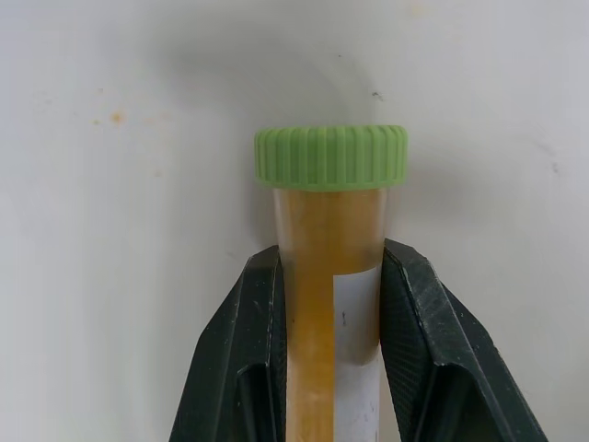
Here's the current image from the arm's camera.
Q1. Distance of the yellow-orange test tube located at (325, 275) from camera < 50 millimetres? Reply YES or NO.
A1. NO

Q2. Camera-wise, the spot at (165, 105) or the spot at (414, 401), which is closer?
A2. the spot at (414, 401)

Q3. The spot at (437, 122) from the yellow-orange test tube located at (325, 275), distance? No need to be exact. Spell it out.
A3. fifty-one millimetres

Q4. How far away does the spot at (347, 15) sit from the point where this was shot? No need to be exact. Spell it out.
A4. ninety millimetres

